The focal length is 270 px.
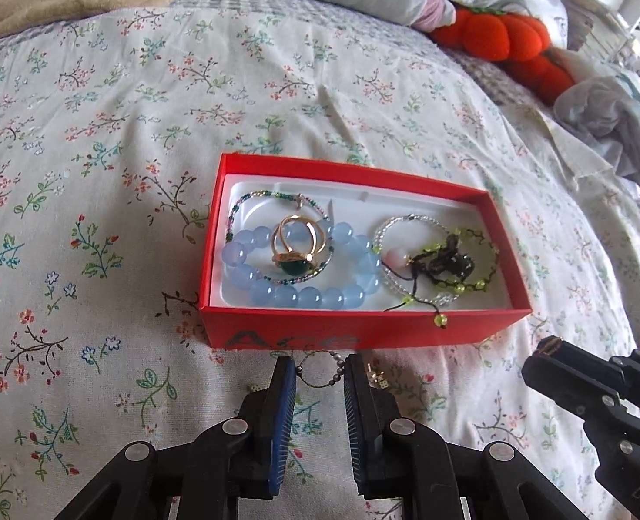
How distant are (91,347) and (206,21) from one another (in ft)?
1.253

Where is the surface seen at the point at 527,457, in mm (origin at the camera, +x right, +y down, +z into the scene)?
(149, 138, 160)

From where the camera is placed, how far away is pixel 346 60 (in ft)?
1.176

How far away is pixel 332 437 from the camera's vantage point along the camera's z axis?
0.154 metres

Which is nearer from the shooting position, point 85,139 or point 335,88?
point 85,139

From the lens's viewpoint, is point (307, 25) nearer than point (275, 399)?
No

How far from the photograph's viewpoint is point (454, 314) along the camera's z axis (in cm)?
14.4

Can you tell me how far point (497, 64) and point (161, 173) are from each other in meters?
0.853

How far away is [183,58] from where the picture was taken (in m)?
0.300

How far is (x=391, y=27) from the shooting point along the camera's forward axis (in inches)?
21.51

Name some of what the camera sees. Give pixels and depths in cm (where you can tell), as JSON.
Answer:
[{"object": "red box", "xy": [410, 328], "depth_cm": 15.7}, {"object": "green stone", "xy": [296, 266], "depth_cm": 15.5}, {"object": "blue bead bracelet", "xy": [279, 290]}, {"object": "ball chain", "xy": [323, 367]}]

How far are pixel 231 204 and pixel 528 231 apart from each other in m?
0.311

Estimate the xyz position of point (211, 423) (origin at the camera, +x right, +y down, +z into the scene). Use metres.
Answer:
(-0.056, 0.082, 0.141)

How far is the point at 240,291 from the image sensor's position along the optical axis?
0.143 metres

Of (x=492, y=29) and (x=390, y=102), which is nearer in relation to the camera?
(x=390, y=102)

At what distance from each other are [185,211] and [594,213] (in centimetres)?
60.2

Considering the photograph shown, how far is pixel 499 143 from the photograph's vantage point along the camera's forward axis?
0.415m

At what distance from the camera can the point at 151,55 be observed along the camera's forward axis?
11.30 inches
